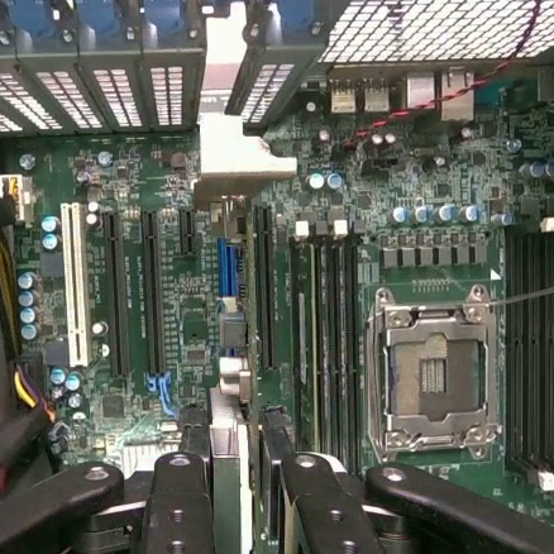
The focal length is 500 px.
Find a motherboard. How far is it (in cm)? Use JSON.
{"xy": [358, 292], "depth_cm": 27.7}
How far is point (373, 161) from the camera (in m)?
0.263
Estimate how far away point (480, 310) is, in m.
0.279
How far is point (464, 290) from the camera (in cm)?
28.2
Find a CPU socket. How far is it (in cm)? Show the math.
Pixel: (430, 361)
Edge pixels: (429, 304), (433, 449)
Apparent size = sqrt((433 - 429)^2 + (449 - 304)^2) = 145 px
True size: about 8.4 cm
Distance = focal length * true size / apparent size = 500 * 8.4 / 145 = 29.0 cm
